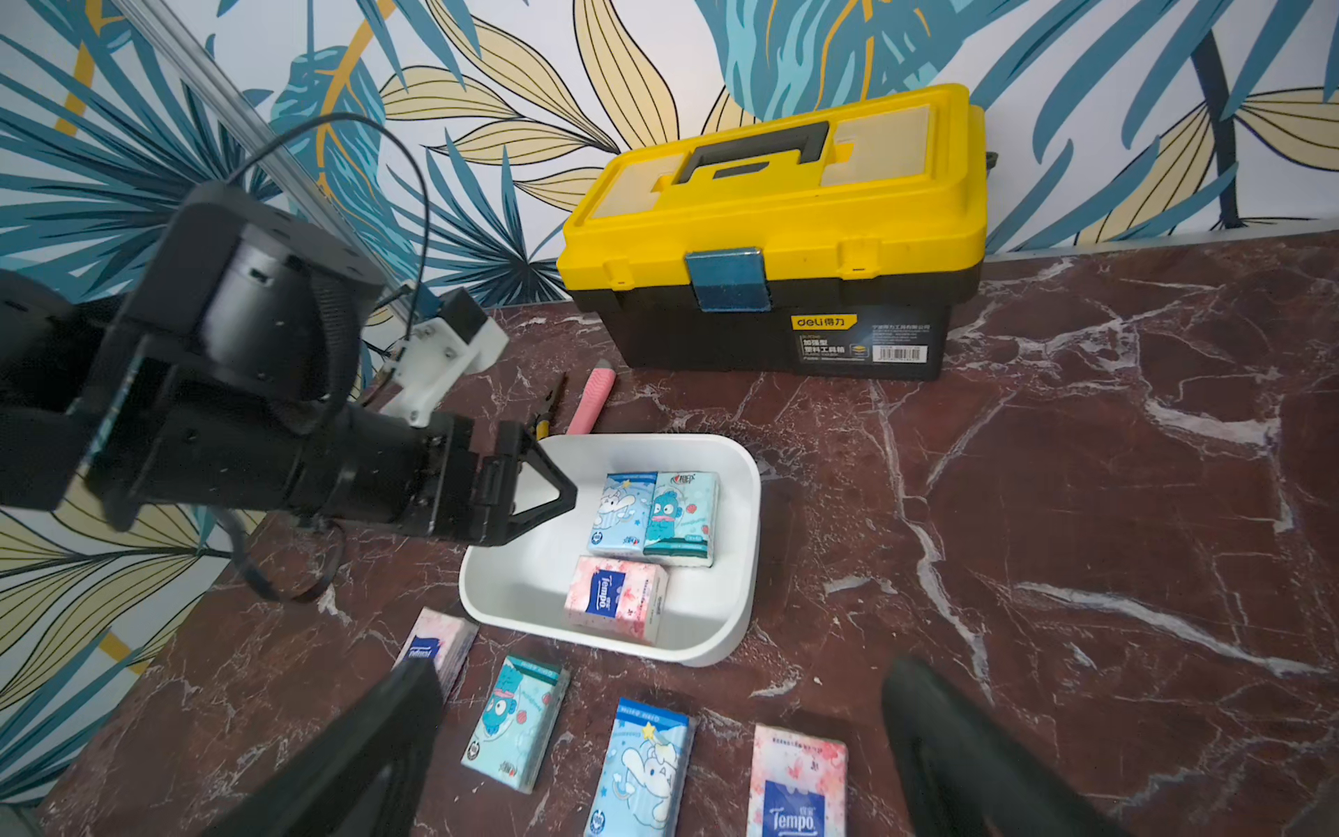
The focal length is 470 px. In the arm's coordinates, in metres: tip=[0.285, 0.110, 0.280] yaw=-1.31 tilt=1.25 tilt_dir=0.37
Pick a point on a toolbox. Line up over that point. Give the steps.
Toolbox: pixel (788, 242)
Going straight down, the gripper lands at: (796, 820)
Offset right in the image ≈ 0.071 m
Offset up in the image ≈ 0.307 m
Image right, in the arm's axes = (cos(yaw), sin(yaw)) = (cos(-1.31), sin(-1.31)) = (0.258, -0.966)
Image up, in the arm's axes = (-sin(yaw), cos(yaw)) = (0.966, 0.258)
Move = offset right · image right + offset up · image up = 0.071 · (0.258, -0.966) + 0.307 · (0.966, 0.258) = (0.315, 0.011) m
Goal = tip + move = (0.285, 0.110) + (0.315, 0.011) = (0.600, 0.121) m
Length of the move = √(0.315² + 0.011²) = 0.315 m
Lined up before the move (within 0.02 m)? 0.315 ≥ 0.02, so no
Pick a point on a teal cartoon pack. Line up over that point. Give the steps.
Teal cartoon pack: pixel (509, 742)
Going straight down, the gripper lands at: (796, 820)
Offset right in the image ≈ -0.194 m
Offset up in the image ≈ 0.046 m
Image right, in the arm's axes = (cos(yaw), sin(yaw)) = (cos(-1.31), sin(-1.31)) = (0.258, -0.966)
Image up, in the arm's axes = (-sin(yaw), cos(yaw)) = (0.966, 0.258)
Move = offset right · image right + offset up · image up = -0.194 · (0.258, -0.966) + 0.046 · (0.966, 0.258) = (-0.006, 0.199) m
Goal = tip + move = (0.285, 0.110) + (-0.006, 0.199) = (0.279, 0.309) m
Length of the move = √((-0.006)² + 0.199²) = 0.199 m
Lined up before the move (within 0.02 m)? 0.199 ≥ 0.02, so no
